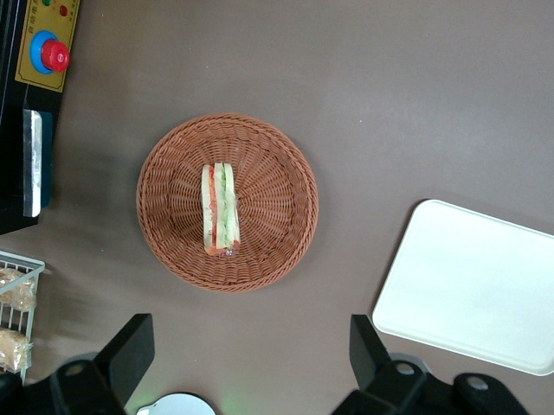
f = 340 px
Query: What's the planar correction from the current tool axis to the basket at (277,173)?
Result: 11 millimeters right, 49 millimeters up.
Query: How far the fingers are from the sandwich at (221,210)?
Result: Around 356 millimeters.
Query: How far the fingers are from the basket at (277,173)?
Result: Around 420 millimeters.
